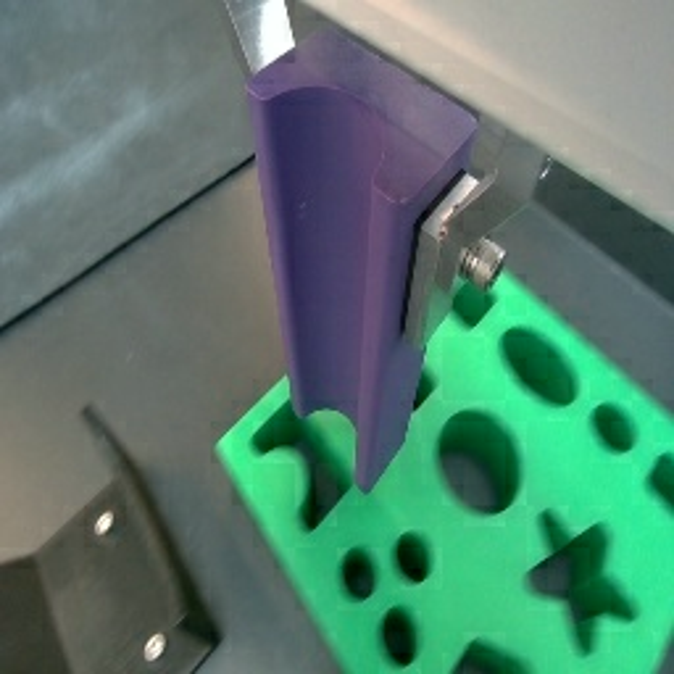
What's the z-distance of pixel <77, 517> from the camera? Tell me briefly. 28.7 cm or so.
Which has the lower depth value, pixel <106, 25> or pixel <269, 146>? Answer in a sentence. Pixel <269, 146> is in front.
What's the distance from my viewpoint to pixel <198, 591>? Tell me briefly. About 26.9 cm.
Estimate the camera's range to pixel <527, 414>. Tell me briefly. Depth: 26.4 cm.
